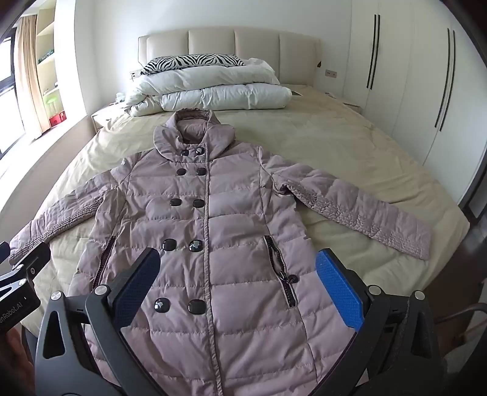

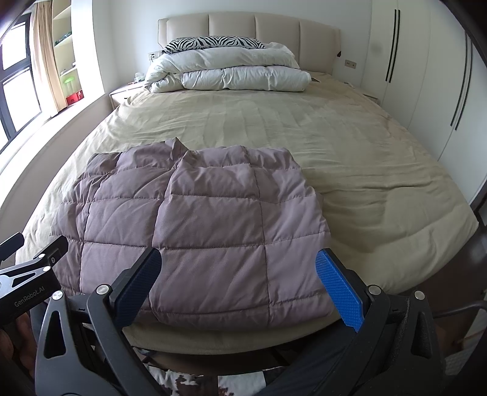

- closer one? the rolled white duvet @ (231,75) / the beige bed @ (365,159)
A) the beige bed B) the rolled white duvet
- A
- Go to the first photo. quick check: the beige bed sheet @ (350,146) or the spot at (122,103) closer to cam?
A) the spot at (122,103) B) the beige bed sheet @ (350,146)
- B
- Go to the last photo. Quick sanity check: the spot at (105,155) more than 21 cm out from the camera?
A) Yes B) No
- A
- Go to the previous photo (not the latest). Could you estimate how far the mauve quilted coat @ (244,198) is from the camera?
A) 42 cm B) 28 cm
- A
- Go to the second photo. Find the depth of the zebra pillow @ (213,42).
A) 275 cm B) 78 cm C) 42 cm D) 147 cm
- B
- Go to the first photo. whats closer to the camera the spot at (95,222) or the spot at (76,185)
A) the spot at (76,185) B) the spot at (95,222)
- B
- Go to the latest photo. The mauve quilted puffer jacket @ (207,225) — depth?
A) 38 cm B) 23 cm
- B
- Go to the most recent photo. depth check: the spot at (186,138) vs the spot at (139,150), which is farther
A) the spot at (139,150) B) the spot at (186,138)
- B
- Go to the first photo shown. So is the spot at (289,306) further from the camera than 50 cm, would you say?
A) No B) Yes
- A
